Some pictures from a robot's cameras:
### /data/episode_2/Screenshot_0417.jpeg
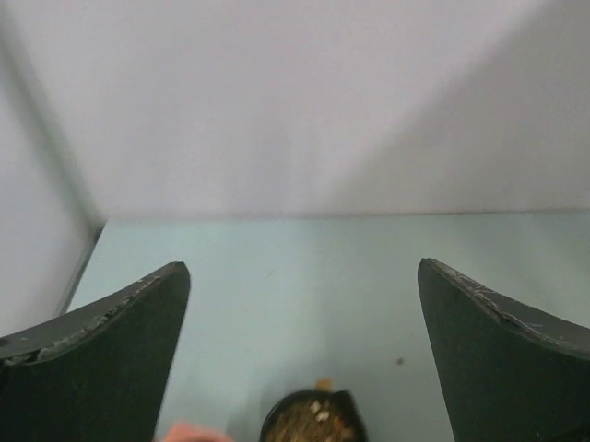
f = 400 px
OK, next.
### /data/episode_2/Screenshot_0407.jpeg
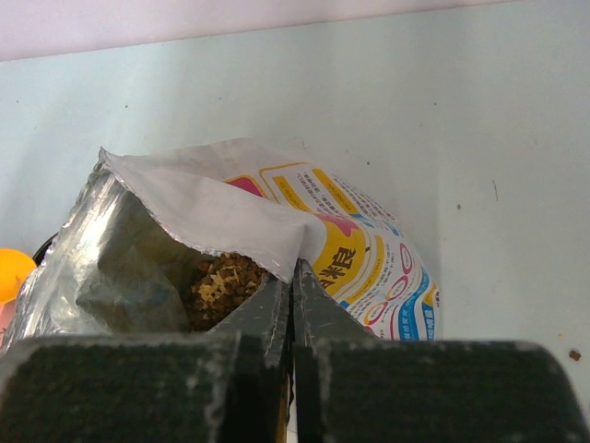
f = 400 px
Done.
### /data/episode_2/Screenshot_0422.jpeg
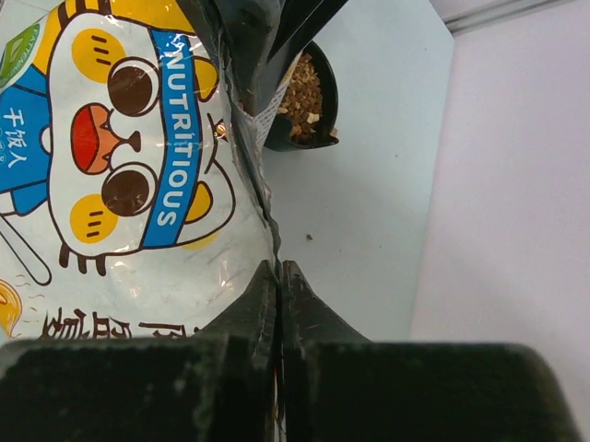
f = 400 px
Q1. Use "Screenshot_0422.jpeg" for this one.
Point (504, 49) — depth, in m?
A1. 0.778 m

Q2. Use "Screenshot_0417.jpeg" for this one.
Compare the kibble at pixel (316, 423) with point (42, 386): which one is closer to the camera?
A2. point (42, 386)

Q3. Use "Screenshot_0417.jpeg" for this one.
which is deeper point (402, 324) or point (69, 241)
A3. point (69, 241)

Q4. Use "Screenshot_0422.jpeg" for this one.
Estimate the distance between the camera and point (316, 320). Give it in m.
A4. 0.088 m

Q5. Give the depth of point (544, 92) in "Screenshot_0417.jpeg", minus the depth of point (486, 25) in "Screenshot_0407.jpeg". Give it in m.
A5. 0.093 m

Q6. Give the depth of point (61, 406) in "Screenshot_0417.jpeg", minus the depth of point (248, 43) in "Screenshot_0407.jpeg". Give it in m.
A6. -0.578 m

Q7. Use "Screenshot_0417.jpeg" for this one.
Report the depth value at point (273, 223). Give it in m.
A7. 0.819 m

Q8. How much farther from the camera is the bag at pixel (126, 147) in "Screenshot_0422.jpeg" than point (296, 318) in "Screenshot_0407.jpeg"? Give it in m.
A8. 0.096 m

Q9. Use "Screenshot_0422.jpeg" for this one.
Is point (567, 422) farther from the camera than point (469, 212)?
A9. no

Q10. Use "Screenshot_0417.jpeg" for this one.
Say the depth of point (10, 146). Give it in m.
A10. 0.610 m

